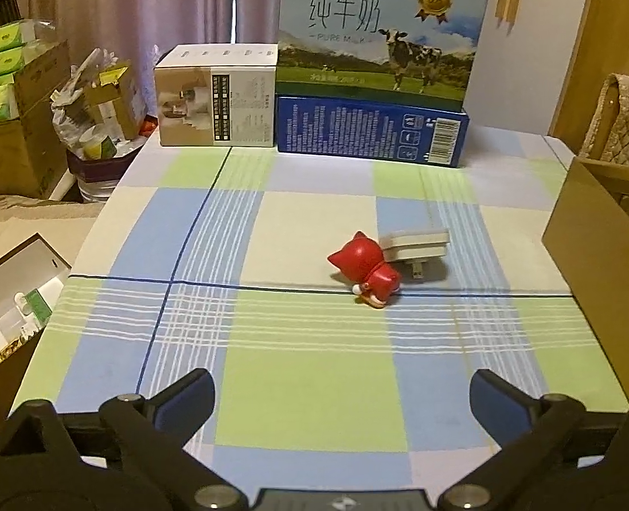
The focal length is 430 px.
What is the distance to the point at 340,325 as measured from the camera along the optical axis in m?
0.384

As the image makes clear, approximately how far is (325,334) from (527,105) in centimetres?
80.5

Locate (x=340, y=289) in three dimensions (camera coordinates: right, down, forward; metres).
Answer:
(0.025, 0.033, 0.419)

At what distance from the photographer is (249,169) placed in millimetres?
577

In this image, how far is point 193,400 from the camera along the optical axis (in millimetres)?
121

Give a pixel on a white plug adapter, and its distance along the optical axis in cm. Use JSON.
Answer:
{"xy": [415, 246], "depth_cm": 40.3}

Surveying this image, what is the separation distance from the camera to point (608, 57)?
628 mm

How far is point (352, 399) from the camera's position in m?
0.325

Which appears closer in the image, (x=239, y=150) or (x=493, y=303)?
(x=493, y=303)

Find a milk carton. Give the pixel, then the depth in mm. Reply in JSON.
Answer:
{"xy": [381, 28], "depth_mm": 491}

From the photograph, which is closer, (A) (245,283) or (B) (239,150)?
(A) (245,283)

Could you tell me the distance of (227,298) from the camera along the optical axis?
1.320 feet

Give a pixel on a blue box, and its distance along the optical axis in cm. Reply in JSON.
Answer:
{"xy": [372, 128], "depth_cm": 58.5}

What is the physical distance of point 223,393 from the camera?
323 mm

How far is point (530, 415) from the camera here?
0.301 ft

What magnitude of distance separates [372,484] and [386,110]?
472 mm

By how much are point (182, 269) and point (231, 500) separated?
38.9 cm

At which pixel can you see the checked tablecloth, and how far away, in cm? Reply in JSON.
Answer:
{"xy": [297, 399], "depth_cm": 32.3}

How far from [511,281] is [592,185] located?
0.142 m

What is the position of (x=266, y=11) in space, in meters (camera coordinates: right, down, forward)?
(-0.183, -0.871, 1.344)

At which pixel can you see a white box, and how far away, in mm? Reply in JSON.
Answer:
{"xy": [216, 101], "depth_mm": 571}

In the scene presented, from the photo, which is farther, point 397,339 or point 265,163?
point 265,163
